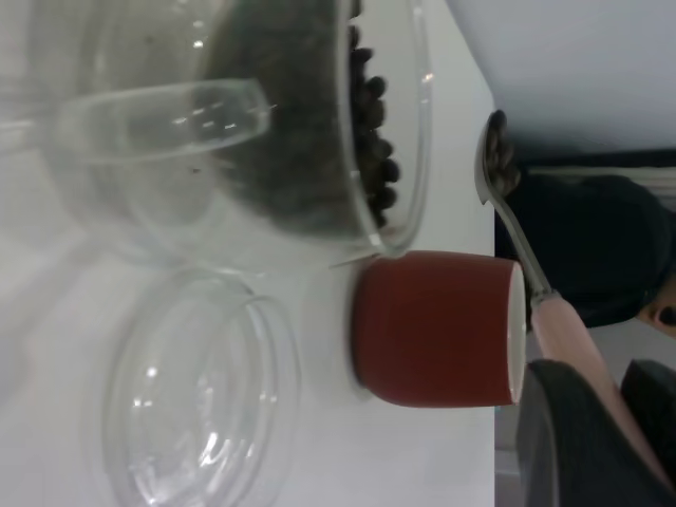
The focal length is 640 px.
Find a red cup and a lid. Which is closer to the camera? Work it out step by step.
Red cup: pixel (439, 317), depth ~ 34.1 cm
Lid: pixel (201, 406), depth ~ 22.9 cm
Comparison: 22.9 < 34.1
Closer: lid
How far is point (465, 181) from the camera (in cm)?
70.3
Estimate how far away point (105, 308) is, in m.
0.185
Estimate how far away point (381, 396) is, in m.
0.378
